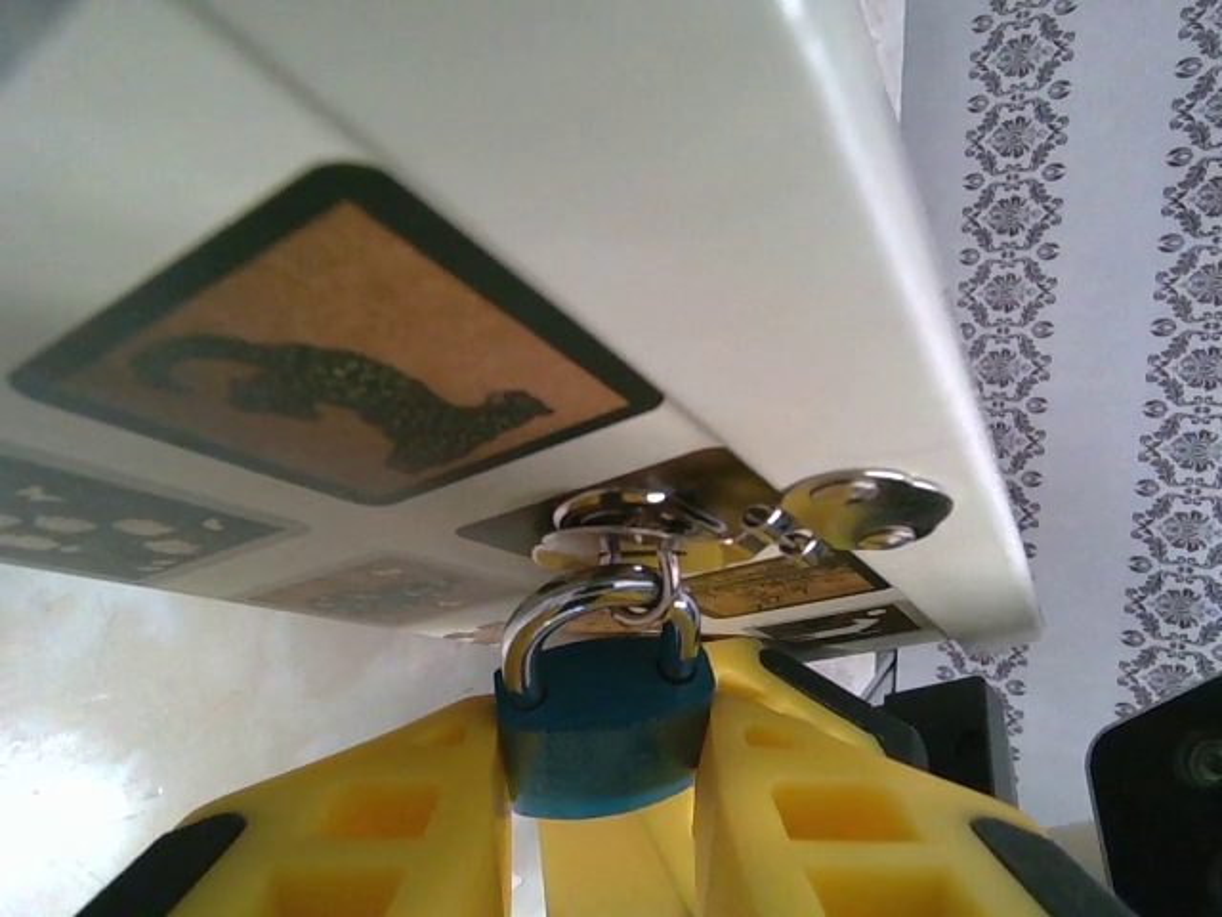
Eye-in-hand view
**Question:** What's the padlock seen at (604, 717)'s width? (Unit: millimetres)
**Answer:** 24 mm

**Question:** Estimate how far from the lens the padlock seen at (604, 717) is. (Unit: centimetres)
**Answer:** 8.1 cm

